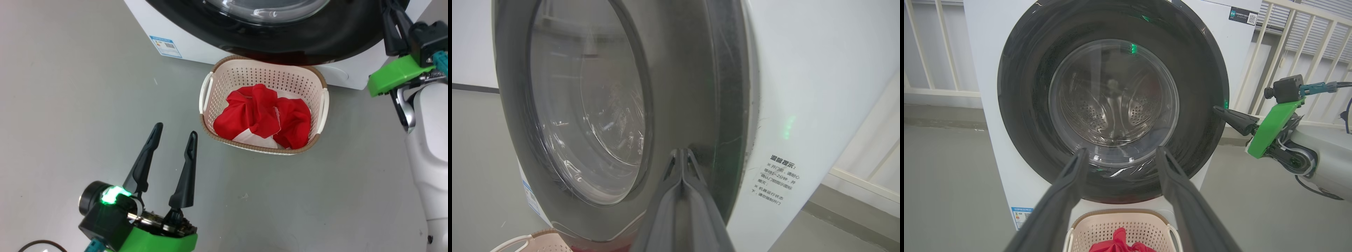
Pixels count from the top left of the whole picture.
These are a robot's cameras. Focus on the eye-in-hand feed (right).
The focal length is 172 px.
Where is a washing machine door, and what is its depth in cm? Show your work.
Location: (1022, 105)
Edges: (998, 102), (1226, 102)
Span in the image = 1226 - 998 = 228 px
Actual span ≈ 46.6 cm
Depth = focal length * actual span / span in the image = 172 * 46.6 / 228 = 35.2 cm
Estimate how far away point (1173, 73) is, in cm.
36.4
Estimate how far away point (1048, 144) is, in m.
0.406
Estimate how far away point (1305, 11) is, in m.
1.127
